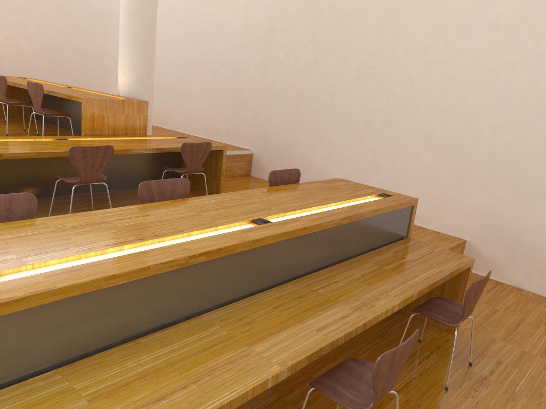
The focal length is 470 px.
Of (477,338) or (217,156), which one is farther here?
(217,156)

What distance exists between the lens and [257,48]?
650cm

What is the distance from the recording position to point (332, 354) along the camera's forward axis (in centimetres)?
308

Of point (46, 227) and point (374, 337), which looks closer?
point (46, 227)

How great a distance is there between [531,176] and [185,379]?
397cm

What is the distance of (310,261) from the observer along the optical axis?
2.78 m

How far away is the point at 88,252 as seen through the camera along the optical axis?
1.94 meters

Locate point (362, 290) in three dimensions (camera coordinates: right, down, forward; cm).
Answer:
(50, 48, 265)

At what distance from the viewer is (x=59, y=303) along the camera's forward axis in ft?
5.40

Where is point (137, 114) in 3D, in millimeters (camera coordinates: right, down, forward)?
(-1508, -999, 5256)

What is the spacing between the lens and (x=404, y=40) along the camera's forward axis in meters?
5.09

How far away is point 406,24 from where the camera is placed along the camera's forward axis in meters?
5.06

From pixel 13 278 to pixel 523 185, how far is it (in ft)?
14.3

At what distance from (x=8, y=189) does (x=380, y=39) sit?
413cm

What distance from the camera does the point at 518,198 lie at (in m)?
4.53

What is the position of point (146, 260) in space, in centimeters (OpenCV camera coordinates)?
(-52, 23, 193)

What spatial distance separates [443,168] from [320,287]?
2.93 meters

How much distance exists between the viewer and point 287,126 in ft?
20.7

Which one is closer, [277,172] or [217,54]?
[277,172]

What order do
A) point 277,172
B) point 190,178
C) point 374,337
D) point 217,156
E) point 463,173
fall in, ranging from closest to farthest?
point 374,337, point 277,172, point 463,173, point 217,156, point 190,178

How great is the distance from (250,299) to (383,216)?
1371 millimetres

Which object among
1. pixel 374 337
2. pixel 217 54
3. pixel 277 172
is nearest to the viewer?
pixel 374 337

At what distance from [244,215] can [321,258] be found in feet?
1.83
